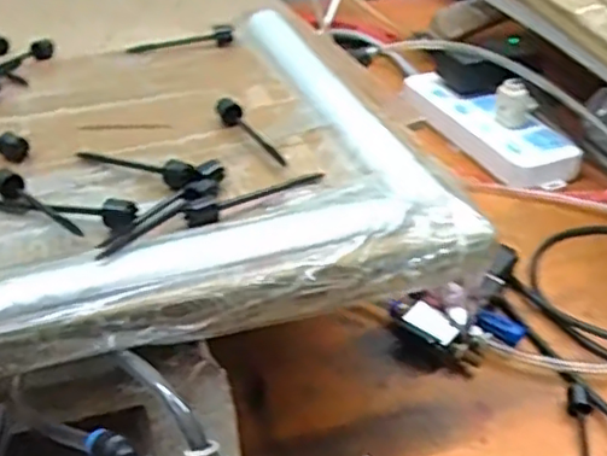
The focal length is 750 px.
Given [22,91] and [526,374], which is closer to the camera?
[526,374]

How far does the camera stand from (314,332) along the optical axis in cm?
52.2

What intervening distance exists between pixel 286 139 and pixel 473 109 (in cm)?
33.7

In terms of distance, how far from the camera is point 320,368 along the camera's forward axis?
0.492 metres

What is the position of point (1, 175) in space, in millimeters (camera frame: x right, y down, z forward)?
(-169, -29, 421)

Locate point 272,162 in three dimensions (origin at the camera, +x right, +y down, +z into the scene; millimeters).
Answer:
(-19, -40, 452)

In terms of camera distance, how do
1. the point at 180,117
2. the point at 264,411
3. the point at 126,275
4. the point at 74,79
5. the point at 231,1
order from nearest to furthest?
1. the point at 126,275
2. the point at 264,411
3. the point at 180,117
4. the point at 74,79
5. the point at 231,1

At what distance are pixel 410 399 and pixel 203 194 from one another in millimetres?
191

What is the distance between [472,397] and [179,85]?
29.8 cm

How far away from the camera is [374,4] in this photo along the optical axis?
43.06 inches

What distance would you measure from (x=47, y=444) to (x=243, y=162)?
18.9cm

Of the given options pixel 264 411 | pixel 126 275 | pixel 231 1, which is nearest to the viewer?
pixel 126 275

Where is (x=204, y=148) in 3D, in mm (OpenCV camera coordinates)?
(-61, -48, 460)

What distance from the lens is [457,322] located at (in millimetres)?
500

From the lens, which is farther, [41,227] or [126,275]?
[41,227]

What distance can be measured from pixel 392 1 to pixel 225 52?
57.2 cm

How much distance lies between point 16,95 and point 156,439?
10.83 inches

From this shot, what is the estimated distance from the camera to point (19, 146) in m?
0.457

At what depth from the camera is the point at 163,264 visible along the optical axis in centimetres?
35.6

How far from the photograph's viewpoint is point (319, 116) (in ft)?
1.604

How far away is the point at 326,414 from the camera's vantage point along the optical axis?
466 millimetres

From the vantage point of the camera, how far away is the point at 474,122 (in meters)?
0.727

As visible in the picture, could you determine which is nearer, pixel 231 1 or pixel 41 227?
pixel 41 227
